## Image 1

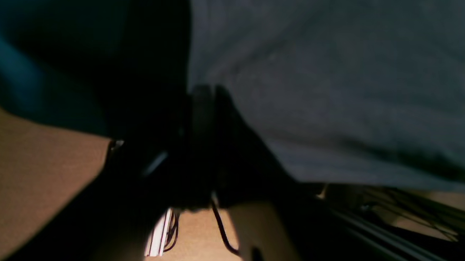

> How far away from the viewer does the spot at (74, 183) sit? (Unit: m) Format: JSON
{"result_m": 0.782}
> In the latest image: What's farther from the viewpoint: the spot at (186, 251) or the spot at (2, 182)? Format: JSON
{"result": "spot at (186, 251)"}
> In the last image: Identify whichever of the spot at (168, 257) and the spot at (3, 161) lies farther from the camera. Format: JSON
{"result": "spot at (168, 257)"}
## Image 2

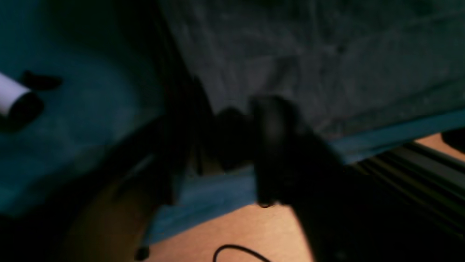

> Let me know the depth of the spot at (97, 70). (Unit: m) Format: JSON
{"result_m": 0.136}
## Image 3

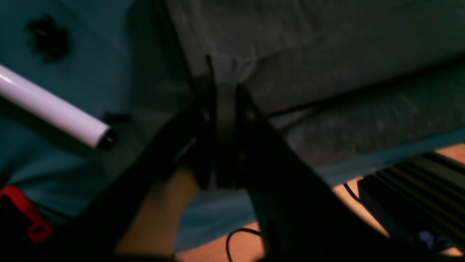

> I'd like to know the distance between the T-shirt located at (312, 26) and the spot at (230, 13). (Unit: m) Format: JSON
{"result_m": 0.052}
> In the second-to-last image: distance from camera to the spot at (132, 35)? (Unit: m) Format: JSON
{"result_m": 0.132}
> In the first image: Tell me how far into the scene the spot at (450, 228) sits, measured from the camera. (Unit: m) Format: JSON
{"result_m": 0.866}
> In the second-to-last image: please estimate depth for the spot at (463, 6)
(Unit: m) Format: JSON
{"result_m": 0.143}
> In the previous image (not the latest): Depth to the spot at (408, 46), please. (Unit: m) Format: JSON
{"result_m": 0.148}
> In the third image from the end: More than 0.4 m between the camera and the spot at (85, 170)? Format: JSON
{"result": true}
